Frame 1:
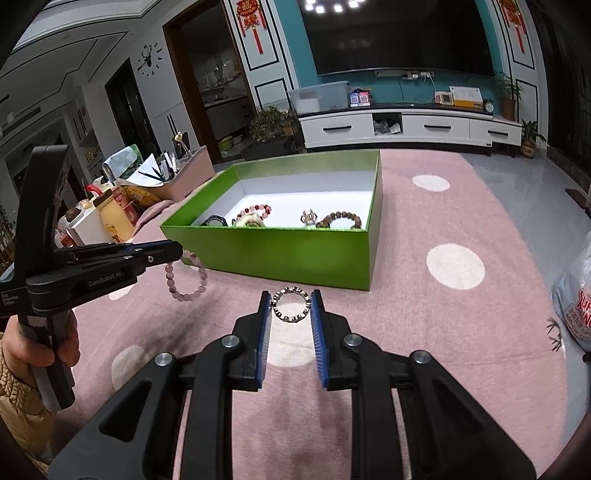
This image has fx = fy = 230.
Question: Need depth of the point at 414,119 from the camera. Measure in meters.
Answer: 1.41 m

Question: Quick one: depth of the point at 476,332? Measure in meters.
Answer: 0.14 m

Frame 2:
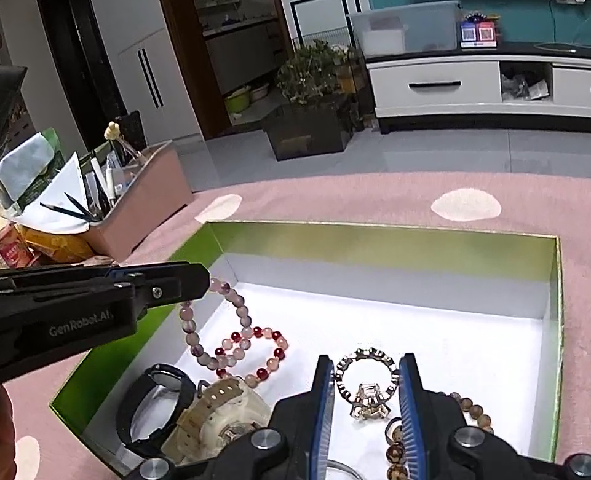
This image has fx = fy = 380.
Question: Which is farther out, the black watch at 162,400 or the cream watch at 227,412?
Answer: The black watch

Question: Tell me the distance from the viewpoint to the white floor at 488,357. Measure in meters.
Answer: 0.21 m

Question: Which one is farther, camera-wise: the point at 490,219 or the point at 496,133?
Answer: The point at 496,133

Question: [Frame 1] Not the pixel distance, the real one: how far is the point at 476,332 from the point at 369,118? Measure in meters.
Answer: 1.80 m

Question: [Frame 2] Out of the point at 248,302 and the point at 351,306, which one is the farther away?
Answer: The point at 248,302

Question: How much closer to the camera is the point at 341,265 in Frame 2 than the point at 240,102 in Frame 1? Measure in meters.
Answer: 3.03 m

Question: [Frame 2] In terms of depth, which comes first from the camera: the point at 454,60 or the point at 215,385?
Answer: The point at 215,385

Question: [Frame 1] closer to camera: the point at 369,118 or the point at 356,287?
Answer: The point at 356,287

